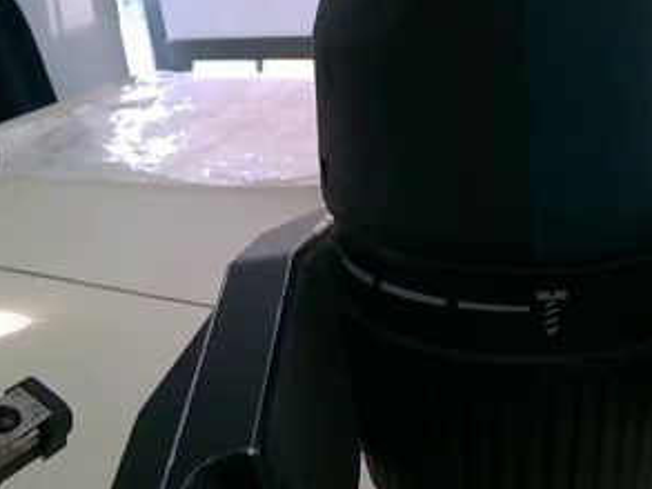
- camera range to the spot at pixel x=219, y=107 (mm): 665
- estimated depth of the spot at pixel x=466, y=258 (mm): 76
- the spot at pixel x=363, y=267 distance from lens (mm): 83
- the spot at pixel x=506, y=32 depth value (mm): 68
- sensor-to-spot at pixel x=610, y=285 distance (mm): 76
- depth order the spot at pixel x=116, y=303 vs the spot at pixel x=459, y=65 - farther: spot at pixel x=116, y=303
